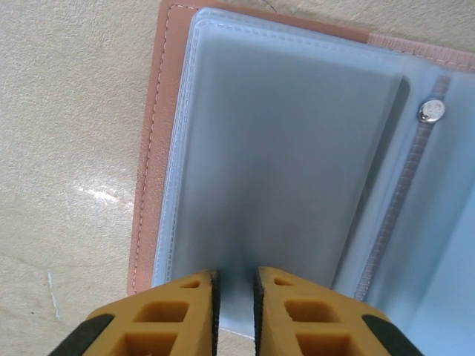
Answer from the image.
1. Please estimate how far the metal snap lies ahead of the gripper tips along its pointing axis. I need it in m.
0.015 m
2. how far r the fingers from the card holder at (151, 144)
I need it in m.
0.053 m
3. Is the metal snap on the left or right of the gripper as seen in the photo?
Right
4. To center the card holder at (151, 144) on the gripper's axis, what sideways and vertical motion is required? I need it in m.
0.029 m left and 0.038 m up
